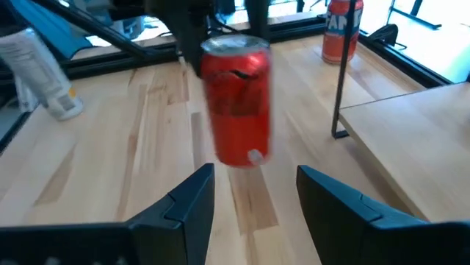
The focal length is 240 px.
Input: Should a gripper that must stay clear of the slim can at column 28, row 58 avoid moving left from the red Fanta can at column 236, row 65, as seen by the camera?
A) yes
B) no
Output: A
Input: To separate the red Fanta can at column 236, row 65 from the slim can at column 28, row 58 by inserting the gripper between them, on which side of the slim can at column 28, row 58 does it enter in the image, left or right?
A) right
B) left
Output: A
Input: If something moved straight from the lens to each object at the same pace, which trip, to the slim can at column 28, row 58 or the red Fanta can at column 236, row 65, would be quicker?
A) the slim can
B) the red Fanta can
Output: B
